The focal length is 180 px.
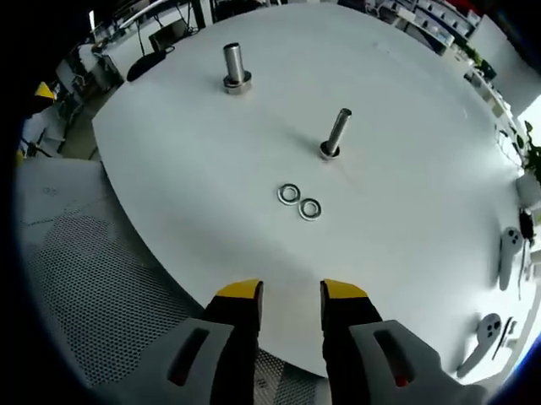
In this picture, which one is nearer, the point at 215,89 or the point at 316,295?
the point at 316,295

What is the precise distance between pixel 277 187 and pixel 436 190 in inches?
7.84

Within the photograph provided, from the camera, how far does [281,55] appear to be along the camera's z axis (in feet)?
0.730

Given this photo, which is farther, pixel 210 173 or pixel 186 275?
pixel 210 173

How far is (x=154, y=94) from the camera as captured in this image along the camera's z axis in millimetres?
200

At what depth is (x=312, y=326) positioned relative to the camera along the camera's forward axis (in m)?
0.127

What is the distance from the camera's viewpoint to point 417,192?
162mm

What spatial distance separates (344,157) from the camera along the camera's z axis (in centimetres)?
16.9

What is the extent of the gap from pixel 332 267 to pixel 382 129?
17.2 centimetres

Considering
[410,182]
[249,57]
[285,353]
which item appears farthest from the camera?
[249,57]

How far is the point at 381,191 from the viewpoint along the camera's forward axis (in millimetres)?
161

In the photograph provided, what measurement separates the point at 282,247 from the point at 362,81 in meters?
0.265

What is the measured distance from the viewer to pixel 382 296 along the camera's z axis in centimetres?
13.3

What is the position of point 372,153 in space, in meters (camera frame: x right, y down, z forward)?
(0.097, -0.054, 0.172)

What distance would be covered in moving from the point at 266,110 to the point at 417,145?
200mm

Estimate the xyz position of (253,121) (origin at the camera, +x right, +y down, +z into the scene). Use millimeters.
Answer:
(-33, -88, 178)

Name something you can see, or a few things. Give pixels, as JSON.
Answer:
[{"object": "mesh chair", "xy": [94, 270]}]

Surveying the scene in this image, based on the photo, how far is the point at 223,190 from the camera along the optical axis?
15.7cm
